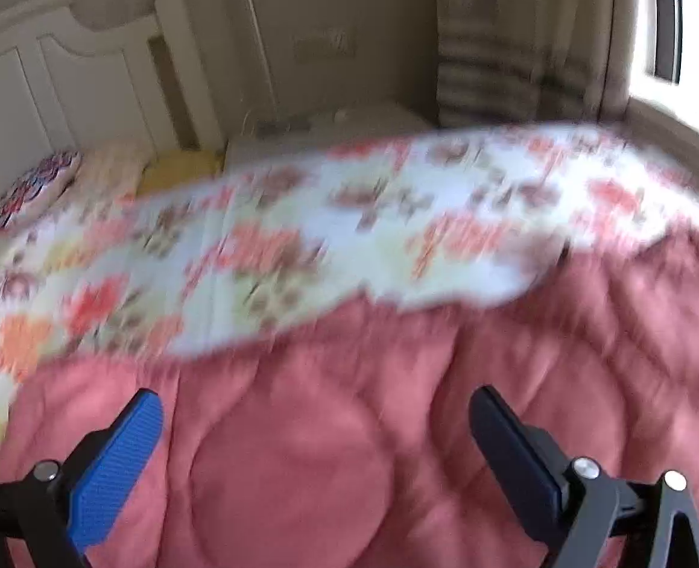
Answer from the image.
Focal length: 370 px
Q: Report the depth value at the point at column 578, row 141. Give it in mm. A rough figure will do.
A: 431 mm.
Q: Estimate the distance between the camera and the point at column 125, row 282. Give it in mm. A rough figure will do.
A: 299 mm.
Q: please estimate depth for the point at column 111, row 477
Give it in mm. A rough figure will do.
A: 69 mm.
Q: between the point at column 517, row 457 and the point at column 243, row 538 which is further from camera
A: The point at column 243, row 538.
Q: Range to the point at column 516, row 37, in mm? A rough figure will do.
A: 637 mm.
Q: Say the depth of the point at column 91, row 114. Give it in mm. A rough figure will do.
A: 813 mm.
